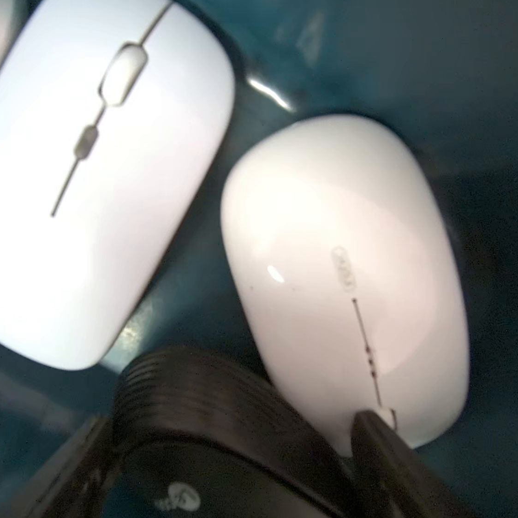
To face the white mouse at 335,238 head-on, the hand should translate 26 millimeters to the right and 57 millimeters up.
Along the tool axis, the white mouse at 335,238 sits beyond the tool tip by 8 millimeters.
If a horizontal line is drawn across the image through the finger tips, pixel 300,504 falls below it.
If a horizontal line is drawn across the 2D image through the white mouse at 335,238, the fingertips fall below it.
